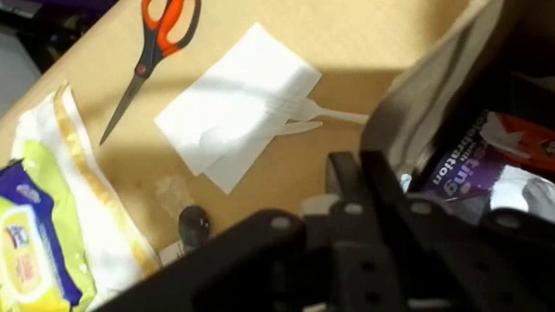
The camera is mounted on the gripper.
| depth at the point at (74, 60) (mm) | 629 |
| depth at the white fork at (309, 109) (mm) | 549 |
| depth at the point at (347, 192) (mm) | 140 |
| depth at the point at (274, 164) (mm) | 554 |
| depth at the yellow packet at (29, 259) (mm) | 578 |
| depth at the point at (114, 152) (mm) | 605 |
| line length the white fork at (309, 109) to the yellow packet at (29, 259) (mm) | 348 |
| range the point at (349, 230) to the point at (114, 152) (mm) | 527 |
